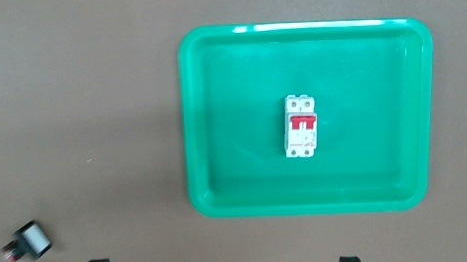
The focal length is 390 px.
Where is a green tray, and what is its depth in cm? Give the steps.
Pixel: (364, 69)
Endpoints: (184, 123), (429, 113)
Size in pixels = sqrt((429 - 184)**2 + (123 - 113)**2) = 245 px
Physical size ~ 33.2 cm
Depth = focal length * physical size / size in pixels = 390 * 33.2 / 245 = 52.8 cm
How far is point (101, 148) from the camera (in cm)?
55.8
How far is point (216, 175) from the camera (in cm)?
56.4
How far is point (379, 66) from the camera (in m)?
0.533
